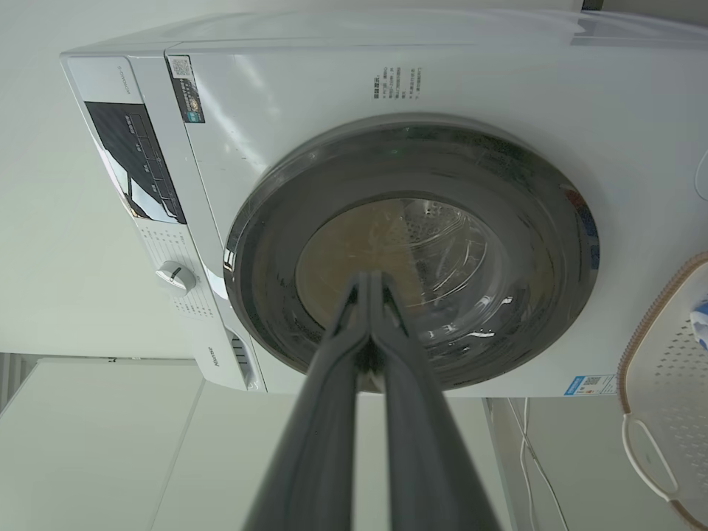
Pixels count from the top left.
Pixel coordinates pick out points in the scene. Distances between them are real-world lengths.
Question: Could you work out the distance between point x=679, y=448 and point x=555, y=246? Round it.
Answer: 13 in

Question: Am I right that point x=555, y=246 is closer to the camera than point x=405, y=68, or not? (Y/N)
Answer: N

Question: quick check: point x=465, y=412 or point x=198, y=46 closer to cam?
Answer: point x=198, y=46

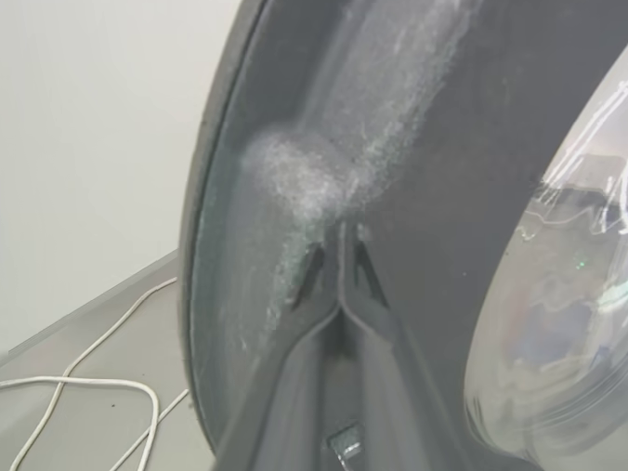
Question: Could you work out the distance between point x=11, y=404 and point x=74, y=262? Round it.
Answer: 11 in

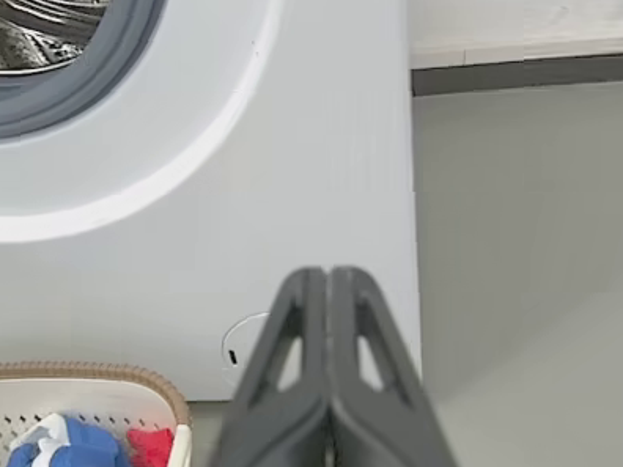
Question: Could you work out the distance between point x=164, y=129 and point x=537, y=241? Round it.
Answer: 20 in

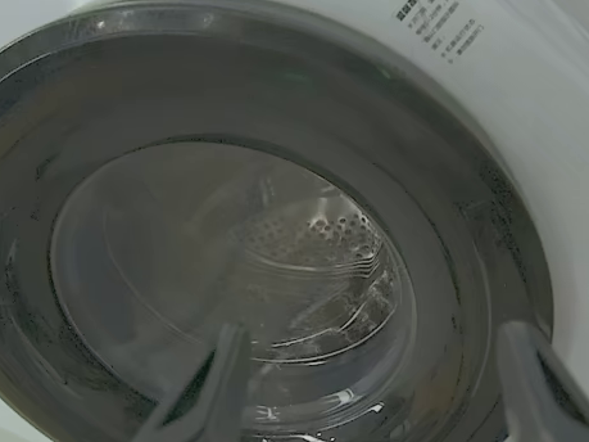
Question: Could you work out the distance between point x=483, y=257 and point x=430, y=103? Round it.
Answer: 5 in

